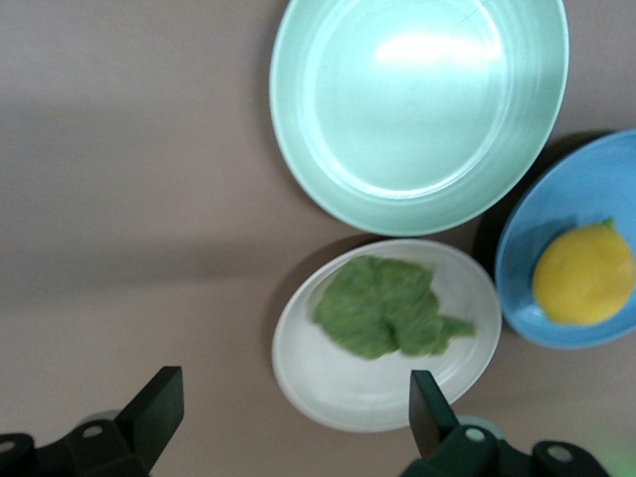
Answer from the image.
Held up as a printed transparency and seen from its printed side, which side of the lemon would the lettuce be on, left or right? Left
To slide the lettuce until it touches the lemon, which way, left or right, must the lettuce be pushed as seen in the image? Right
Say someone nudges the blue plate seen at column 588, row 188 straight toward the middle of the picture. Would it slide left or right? Left
